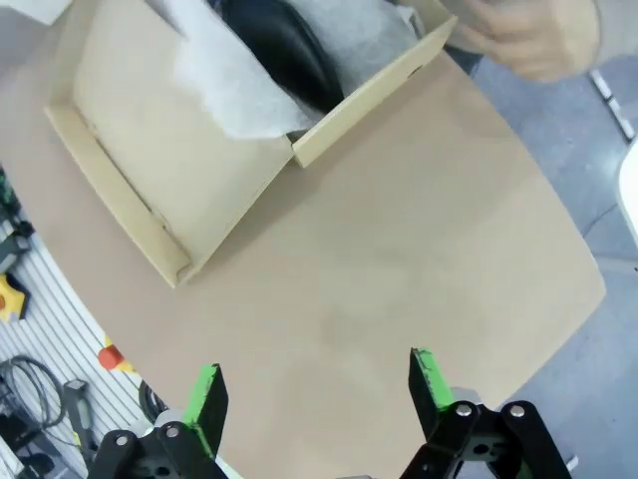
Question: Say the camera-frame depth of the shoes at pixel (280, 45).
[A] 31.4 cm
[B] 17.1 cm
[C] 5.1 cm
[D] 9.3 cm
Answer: A

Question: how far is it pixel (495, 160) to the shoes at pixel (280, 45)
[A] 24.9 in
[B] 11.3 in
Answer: B

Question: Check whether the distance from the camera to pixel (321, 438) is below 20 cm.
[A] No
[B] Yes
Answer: A

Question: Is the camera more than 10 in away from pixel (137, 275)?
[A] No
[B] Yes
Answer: B

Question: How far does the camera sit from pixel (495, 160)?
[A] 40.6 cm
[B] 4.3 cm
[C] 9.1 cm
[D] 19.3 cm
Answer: A

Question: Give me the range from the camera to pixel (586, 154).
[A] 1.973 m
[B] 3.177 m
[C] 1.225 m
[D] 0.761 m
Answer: C

